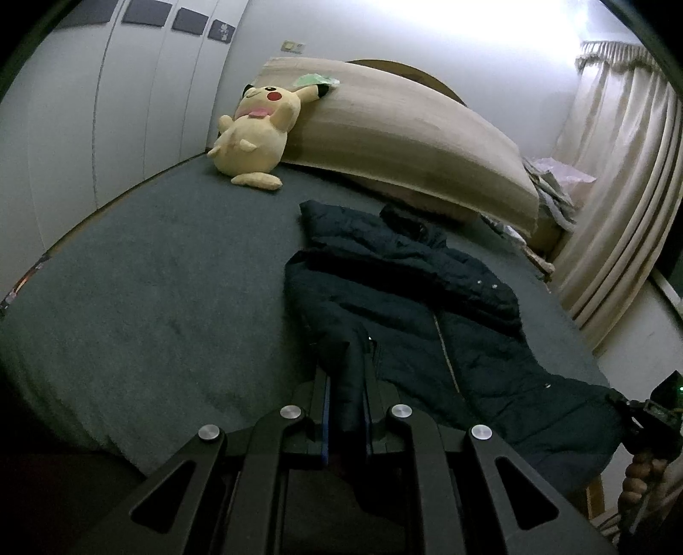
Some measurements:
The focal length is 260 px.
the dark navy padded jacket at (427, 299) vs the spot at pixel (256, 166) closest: The dark navy padded jacket at (427, 299).
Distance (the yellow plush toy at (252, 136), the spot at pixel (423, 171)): 51.9cm.
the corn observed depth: Not in frame.
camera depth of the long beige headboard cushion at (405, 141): 68.4cm.
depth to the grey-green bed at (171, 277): 29.2cm.
